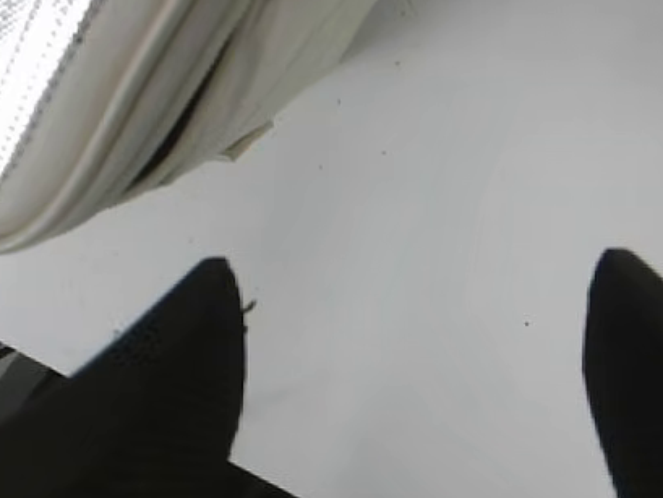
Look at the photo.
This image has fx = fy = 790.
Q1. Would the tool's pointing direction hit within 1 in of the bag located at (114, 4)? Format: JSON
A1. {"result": false}

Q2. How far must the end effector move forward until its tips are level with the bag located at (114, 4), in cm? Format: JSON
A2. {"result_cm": 4.4}

